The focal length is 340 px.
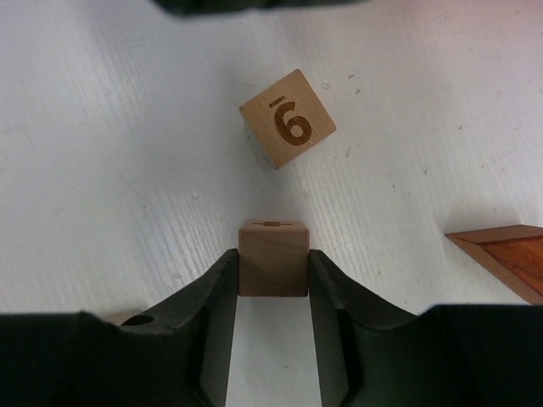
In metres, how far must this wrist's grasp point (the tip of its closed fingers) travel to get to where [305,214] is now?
0.03

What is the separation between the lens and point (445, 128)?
16.8cm

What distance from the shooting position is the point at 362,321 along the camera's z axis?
6.8 centimetres

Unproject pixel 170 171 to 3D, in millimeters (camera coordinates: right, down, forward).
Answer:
(-54, -19, 167)

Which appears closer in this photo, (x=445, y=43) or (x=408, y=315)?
(x=408, y=315)

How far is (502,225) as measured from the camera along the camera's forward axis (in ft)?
0.56

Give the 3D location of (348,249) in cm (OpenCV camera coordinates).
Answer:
(3.6, 2.1, 17.1)

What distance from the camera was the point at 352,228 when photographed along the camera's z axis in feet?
0.56

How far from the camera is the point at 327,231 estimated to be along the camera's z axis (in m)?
0.17

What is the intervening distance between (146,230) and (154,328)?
0.11m

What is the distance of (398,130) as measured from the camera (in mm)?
168

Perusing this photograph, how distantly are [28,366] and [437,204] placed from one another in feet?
0.58

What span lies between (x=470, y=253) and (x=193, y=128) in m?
0.15

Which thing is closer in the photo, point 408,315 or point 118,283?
point 408,315

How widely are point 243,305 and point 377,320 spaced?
11.2 cm

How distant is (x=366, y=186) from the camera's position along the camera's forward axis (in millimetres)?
169

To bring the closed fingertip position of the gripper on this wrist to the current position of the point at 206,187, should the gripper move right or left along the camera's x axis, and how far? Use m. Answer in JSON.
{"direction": "left", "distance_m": 0.035}

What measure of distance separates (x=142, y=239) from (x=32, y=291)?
0.207 ft

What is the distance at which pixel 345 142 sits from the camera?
16.8cm

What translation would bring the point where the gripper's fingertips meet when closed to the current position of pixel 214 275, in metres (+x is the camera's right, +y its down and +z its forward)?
(-0.020, 0.004, -0.040)

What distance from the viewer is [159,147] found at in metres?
0.17

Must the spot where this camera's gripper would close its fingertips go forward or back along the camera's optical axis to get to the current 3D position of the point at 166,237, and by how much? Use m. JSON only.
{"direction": "forward", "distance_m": 0.019}

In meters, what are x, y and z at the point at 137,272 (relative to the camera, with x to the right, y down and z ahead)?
(-0.072, 0.033, 0.170)

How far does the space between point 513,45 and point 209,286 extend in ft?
0.61
